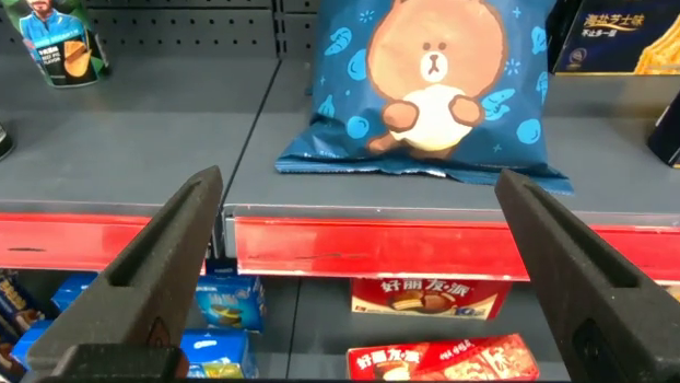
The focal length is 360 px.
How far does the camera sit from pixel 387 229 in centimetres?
23.9

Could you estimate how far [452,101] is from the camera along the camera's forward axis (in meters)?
0.236

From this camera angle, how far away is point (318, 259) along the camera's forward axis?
0.799ft

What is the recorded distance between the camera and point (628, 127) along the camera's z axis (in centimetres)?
33.3

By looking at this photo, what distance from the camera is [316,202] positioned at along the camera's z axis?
0.244 meters

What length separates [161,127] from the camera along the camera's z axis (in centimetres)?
32.4

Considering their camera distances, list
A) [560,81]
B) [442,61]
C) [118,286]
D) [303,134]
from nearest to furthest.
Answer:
[118,286], [442,61], [303,134], [560,81]

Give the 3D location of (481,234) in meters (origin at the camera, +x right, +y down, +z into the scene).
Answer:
(0.094, 0.029, 0.238)

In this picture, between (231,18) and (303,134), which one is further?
(231,18)

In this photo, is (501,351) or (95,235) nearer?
(95,235)

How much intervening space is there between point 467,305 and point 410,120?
49.4 centimetres

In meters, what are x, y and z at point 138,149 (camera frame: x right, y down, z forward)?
(-0.170, -0.035, 0.296)

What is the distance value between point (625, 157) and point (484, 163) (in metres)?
0.133

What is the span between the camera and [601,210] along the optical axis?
0.240 metres

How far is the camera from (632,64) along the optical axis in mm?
424

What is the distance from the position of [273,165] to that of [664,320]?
244 millimetres

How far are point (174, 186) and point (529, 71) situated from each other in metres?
0.258

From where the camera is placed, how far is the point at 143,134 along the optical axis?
12.41 inches

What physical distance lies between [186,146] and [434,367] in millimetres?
405

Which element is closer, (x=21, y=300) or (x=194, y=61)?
(x=194, y=61)

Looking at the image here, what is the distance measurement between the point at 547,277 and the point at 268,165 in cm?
22.0

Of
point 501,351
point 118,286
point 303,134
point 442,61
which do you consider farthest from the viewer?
point 501,351

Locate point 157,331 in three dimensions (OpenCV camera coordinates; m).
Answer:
(-0.039, 0.030, 0.076)
